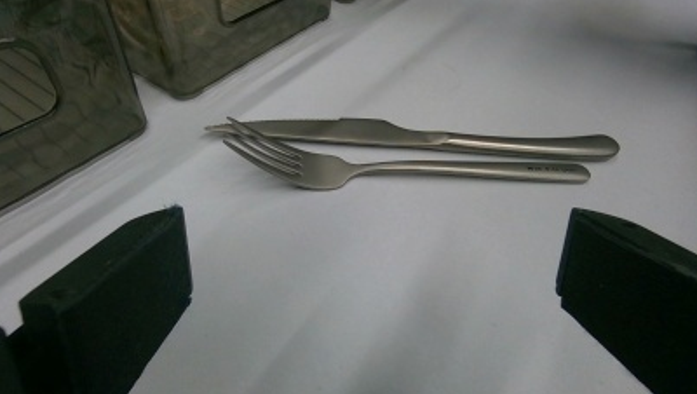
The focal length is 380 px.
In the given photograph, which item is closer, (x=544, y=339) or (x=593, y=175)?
(x=544, y=339)

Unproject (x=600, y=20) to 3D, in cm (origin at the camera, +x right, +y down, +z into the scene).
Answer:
(23.1, -16.2, 34.9)

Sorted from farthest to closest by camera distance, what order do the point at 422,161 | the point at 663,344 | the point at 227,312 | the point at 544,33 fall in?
the point at 544,33 → the point at 422,161 → the point at 227,312 → the point at 663,344

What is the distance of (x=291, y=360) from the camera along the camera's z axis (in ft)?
0.437

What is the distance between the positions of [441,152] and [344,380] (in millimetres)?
129

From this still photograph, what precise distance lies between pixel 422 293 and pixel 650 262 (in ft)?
0.319

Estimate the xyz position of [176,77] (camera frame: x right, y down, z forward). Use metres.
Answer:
(-0.094, -0.065, 0.203)

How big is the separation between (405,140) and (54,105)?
16.2 centimetres

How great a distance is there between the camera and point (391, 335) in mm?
143

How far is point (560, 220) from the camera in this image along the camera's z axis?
189mm

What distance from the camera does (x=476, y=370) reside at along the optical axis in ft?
0.455

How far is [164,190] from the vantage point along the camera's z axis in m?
0.173

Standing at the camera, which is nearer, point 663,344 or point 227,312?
point 663,344

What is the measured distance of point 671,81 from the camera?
29.1 cm

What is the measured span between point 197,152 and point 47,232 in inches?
2.82

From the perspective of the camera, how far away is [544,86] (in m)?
0.267

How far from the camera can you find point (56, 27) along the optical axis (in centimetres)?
13.7

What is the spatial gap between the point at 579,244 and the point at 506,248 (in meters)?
0.102

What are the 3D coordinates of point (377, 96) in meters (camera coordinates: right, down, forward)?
(0.018, -0.063, 0.237)

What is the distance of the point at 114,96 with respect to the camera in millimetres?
170

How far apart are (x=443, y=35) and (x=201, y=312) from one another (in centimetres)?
26.6

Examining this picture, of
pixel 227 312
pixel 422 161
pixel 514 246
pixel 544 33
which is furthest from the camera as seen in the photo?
pixel 544 33
